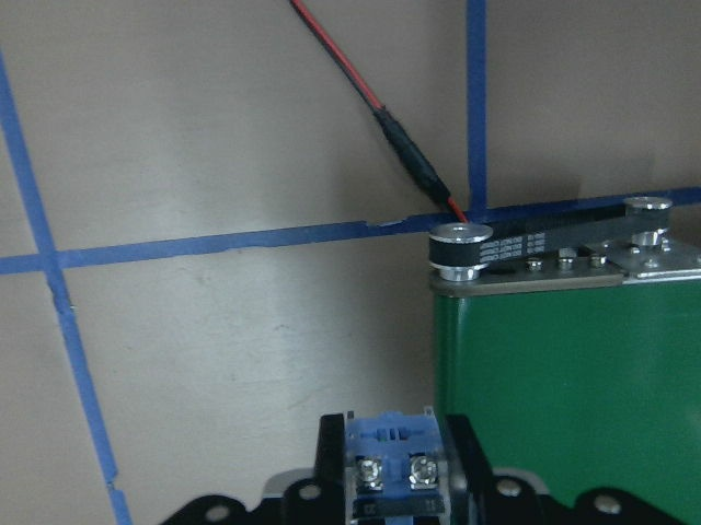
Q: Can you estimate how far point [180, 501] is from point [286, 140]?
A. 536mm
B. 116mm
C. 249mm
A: C
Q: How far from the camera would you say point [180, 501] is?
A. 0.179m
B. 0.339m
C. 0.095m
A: B
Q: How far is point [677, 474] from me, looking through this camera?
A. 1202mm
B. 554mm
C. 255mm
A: C
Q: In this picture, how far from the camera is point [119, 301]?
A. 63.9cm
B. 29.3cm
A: B
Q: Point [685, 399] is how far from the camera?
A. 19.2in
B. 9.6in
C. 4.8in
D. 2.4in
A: B
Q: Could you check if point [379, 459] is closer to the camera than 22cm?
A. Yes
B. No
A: A
